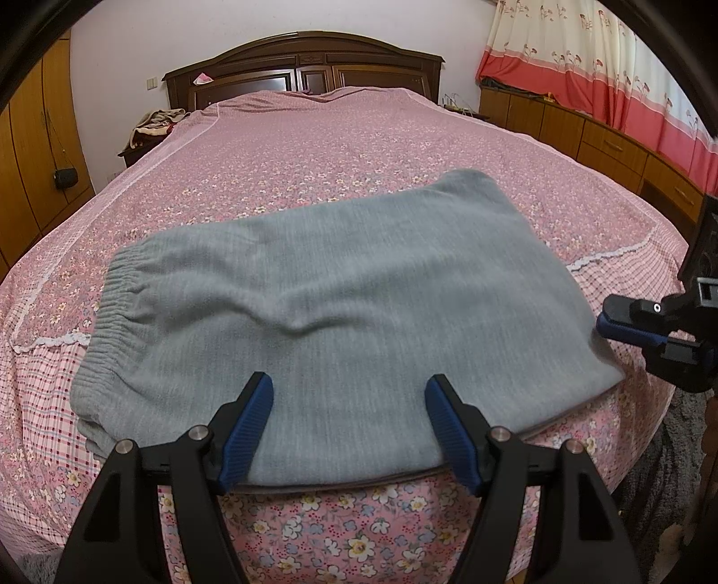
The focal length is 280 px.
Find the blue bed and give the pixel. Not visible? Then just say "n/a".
n/a
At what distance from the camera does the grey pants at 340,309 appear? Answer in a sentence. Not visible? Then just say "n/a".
The depth at the grey pants at 340,309 is 142 mm.
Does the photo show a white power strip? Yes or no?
no
